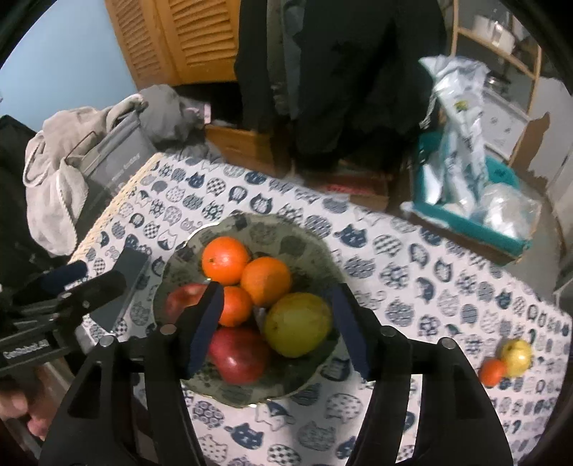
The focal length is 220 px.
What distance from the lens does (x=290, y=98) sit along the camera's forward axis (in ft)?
1.42

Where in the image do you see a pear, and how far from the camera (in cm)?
[298, 324], 19.9 cm

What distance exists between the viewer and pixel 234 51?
469 millimetres

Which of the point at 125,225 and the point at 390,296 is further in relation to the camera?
the point at 125,225

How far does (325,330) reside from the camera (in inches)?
8.02

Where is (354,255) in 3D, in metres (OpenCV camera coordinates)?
(0.108, 0.032, 0.294)

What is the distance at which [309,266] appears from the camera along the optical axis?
30.3 centimetres

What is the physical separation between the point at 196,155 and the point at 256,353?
2.600ft

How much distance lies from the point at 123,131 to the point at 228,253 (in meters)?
0.44

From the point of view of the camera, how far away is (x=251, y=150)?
2.604 feet

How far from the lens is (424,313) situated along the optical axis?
0.753 feet

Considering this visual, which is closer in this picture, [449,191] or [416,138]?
[449,191]

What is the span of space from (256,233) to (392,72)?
17.31 inches

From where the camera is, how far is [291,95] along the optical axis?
42.6cm

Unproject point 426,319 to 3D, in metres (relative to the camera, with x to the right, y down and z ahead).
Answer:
(0.196, 0.114, 0.226)

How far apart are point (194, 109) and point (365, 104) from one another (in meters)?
0.61

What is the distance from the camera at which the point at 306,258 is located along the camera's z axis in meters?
0.31

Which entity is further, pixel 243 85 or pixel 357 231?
pixel 243 85
